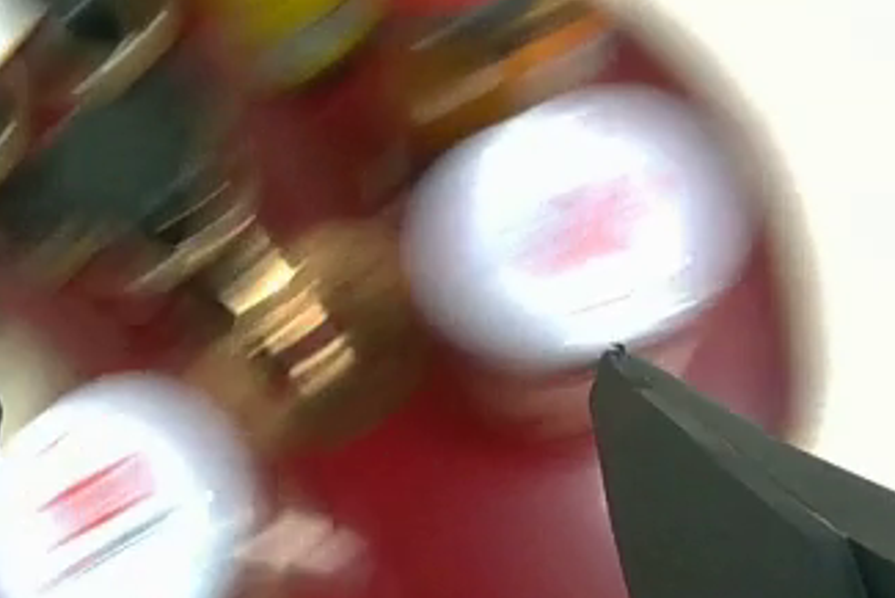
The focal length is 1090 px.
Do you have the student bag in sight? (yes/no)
No.

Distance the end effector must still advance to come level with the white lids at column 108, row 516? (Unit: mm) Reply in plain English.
For the fingertips to be even with the white lids at column 108, row 516, the arm must advance 31 mm.

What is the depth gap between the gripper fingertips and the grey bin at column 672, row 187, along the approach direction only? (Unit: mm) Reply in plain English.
I can't spot any grey bin.

